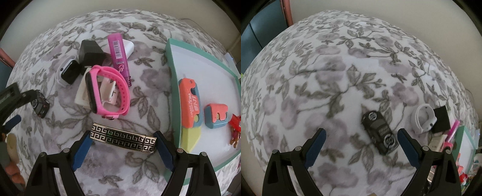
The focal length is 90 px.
The white block at 128,46: how much farther than the gold-and-black patterned bar at 122,139? Use millimeters. Number only.

26

distance camera the teal-rimmed tray at 173,74
Use millimeters. Number only.

114

Estimate the distance between the camera and the magenta tube at 120,58. Use millimeters. Number only.

112

Check whether the distance from the camera to the floral blanket at 135,97 exceeds 60 millimeters.

Yes.

